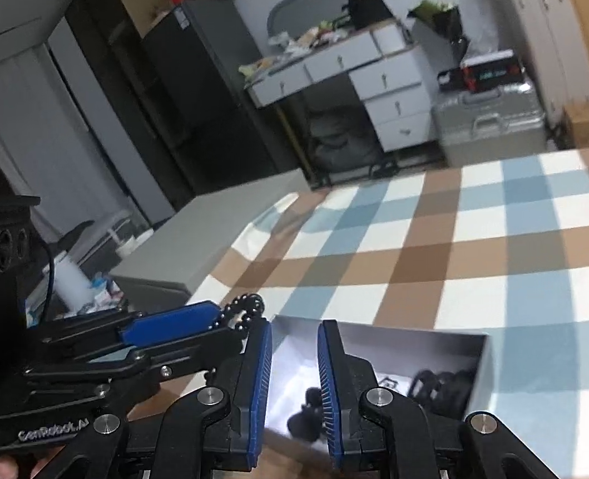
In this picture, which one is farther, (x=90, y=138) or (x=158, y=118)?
(x=90, y=138)

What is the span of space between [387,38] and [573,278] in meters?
1.52

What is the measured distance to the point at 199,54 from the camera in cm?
178.7

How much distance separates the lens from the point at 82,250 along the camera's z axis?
61.24 inches

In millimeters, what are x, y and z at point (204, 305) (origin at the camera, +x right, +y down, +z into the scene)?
(-51, 37, 188)

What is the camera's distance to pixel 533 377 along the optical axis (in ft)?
0.61

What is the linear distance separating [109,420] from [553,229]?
15.26 inches

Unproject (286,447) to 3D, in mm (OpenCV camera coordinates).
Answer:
(-5, 139, 199)

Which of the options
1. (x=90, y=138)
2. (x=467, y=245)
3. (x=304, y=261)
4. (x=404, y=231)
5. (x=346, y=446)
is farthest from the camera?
(x=90, y=138)

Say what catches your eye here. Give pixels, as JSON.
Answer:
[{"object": "bracelet", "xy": [245, 305]}]

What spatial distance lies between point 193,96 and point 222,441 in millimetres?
2257

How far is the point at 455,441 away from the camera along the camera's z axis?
64 mm

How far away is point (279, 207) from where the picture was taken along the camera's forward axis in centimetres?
63.5

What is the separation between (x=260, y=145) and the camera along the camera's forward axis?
2.04 m

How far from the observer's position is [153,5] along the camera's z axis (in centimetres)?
196.3

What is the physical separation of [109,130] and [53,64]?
1.02 metres

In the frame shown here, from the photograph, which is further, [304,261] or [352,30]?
[352,30]

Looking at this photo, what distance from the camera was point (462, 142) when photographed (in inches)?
48.73
